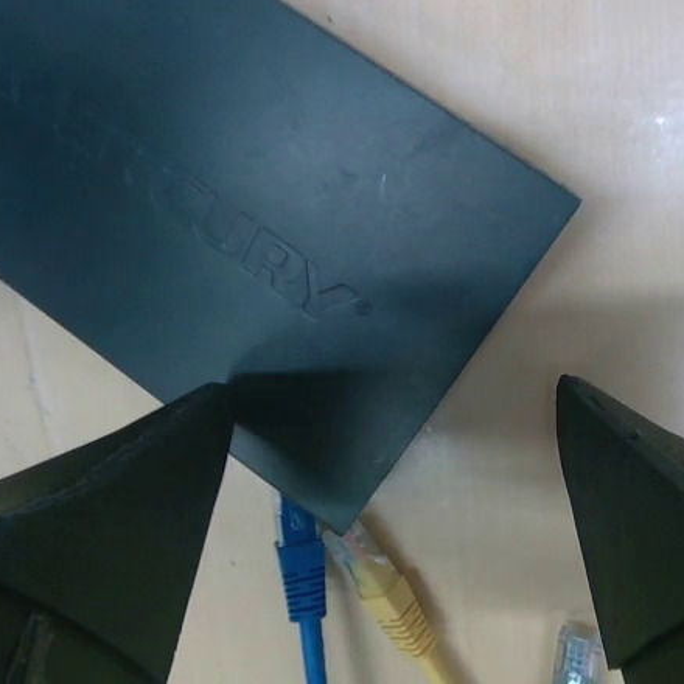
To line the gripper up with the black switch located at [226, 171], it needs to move 0.04 m to the left.
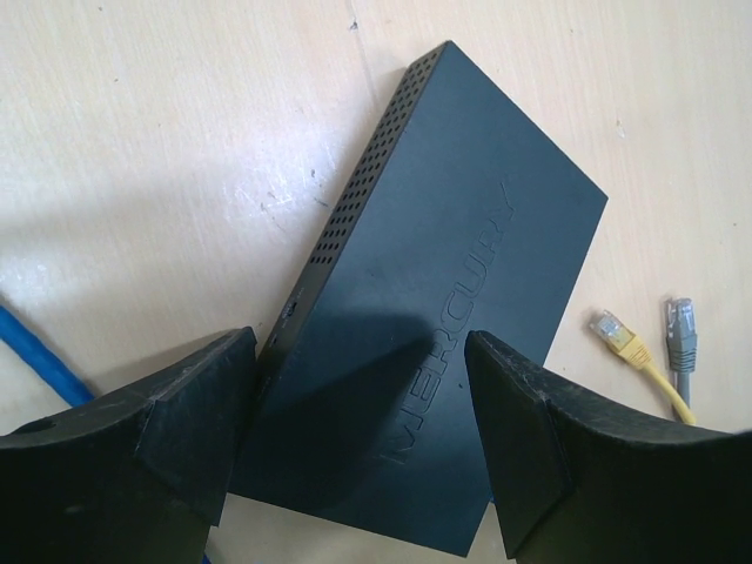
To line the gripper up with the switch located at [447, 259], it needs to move 0.03 m to the right.
